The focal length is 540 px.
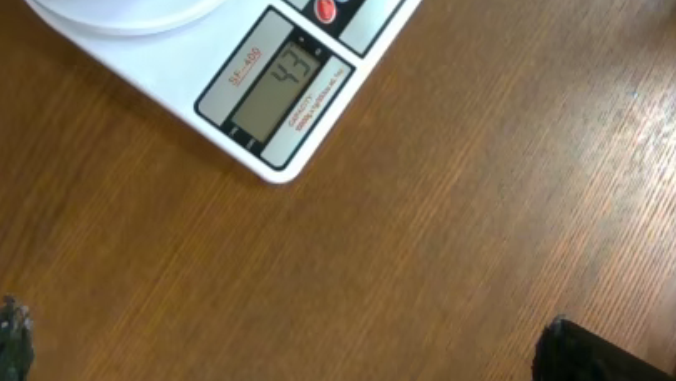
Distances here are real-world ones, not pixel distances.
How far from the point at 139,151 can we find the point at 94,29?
0.067 meters

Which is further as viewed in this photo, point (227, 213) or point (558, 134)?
point (558, 134)

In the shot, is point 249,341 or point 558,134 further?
point 558,134

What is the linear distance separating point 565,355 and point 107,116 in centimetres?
25.7

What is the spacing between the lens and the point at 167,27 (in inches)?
10.17

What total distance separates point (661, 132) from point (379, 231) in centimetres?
16.7

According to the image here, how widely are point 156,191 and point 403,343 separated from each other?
151mm

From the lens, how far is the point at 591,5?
31.4cm

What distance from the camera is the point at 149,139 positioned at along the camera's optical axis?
0.931ft

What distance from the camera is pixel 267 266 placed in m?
0.284

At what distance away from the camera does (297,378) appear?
0.281 m

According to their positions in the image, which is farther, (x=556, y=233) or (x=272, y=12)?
(x=556, y=233)

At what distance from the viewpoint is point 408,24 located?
30.3 cm

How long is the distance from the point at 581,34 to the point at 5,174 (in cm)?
32.7

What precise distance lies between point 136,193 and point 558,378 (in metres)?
0.235

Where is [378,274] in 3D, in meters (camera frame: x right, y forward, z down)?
(0.020, 0.289, 0.044)

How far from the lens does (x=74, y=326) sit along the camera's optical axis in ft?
0.893

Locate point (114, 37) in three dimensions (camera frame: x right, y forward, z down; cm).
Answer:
(-11.4, 26.3, -7.8)

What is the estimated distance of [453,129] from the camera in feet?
0.984

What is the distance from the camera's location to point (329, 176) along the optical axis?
0.291 meters

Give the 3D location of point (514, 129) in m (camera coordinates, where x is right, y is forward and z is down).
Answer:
(0.096, 0.303, -0.034)
